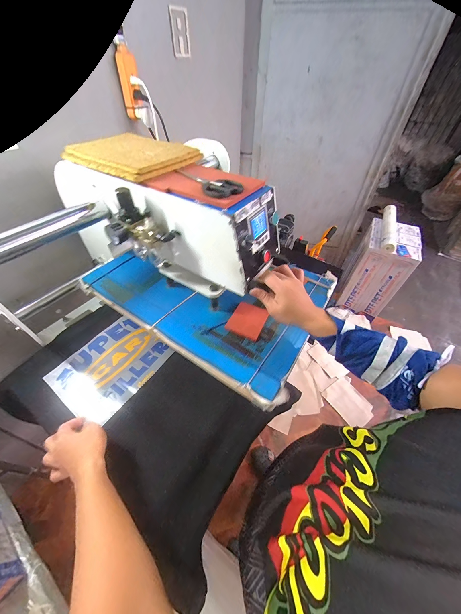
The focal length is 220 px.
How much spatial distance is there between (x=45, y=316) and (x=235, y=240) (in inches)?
30.56

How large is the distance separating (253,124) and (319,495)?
5.951ft

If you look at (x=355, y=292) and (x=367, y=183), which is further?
(x=355, y=292)

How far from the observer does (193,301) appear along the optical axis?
0.57 m

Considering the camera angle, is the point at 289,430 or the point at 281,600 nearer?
the point at 281,600

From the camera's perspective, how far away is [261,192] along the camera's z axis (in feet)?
1.42

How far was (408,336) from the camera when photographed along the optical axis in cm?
181.9

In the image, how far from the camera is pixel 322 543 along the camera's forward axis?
0.642 ft

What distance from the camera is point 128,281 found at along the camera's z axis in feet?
2.07

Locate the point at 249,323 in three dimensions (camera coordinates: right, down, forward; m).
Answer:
(0.044, 0.039, 0.522)

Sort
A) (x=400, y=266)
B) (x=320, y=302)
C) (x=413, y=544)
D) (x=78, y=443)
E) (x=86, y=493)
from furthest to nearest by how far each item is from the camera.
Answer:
(x=400, y=266), (x=320, y=302), (x=78, y=443), (x=86, y=493), (x=413, y=544)

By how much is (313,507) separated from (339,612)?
0.375 ft

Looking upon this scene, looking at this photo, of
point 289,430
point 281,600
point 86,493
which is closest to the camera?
point 281,600

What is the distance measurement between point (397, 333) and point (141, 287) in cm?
201.3

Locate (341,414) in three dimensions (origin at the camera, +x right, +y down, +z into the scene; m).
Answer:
(0.692, 0.667, 1.392)

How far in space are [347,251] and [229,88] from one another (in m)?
1.47

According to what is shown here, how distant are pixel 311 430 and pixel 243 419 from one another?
98.1 centimetres

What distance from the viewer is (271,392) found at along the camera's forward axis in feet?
1.39

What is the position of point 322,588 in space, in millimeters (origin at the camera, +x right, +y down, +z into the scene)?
(69, 212, 168)

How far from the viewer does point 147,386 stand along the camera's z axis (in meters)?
0.53

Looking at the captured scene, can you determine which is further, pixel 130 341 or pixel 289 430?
pixel 289 430

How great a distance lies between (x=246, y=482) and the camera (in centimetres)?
109.8

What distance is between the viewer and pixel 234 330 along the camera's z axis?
506 mm
